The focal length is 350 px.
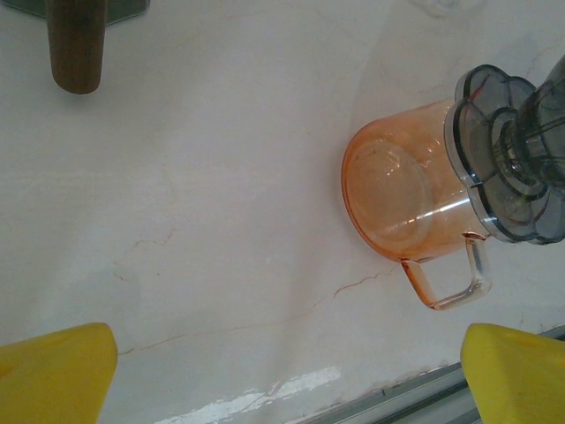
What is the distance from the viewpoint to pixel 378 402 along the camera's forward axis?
216mm

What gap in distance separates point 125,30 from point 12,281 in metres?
0.14

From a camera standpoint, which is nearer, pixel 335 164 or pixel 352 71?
pixel 335 164

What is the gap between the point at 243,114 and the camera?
0.707ft

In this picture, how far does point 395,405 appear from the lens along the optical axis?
0.725ft

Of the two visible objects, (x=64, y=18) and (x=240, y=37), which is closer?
(x=64, y=18)

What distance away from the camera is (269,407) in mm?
185

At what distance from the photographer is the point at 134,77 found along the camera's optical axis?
0.622 ft

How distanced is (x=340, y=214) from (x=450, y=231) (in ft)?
0.23

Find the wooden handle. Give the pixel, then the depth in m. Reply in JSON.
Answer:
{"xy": [77, 44], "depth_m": 0.134}

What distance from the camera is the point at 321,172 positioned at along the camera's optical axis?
233 mm

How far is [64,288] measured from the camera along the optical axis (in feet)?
0.51

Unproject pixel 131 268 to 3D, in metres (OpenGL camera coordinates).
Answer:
(-0.074, -0.028, -0.169)

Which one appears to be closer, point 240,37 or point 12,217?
point 12,217

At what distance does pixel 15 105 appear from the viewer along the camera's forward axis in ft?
0.53

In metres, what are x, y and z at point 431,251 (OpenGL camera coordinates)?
(0.089, -0.024, -0.207)

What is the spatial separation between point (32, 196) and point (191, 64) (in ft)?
0.37

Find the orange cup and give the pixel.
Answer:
(402,199)

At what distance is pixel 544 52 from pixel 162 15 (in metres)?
0.45
